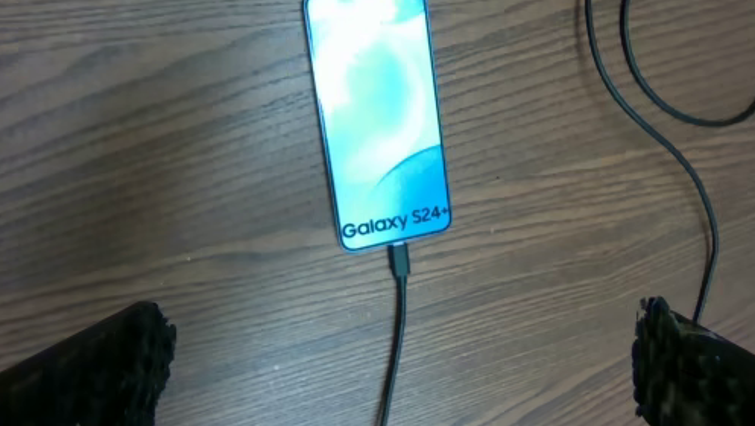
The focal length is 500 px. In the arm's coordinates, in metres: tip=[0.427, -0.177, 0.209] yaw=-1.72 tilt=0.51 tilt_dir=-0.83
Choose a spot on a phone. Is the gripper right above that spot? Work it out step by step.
Phone: pixel (368, 28)
Going straight down, the gripper lands at: (287, 187)
Gap right in the image ≈ 0.047 m
Gap up in the image ≈ 0.096 m
Image right, in the arm's axes = (cos(yaw), sin(yaw)) = (cos(-1.72), sin(-1.72)) = (-0.149, -0.989)
Image up, in the arm's axes = (-sin(yaw), cos(yaw)) = (0.989, -0.149)
Move = gap right × image right + gap up × image up = 0.047 × (-0.149, -0.989) + 0.096 × (0.989, -0.149) = (0.088, -0.061) m
New position = tip + move = (0.427, -0.177) + (0.088, -0.061) = (0.515, -0.238) m
Length of the move = √(0.088² + (-0.061)²) = 0.107 m
Lined up (within 0.02 m)? 0.107 ≥ 0.02, so no
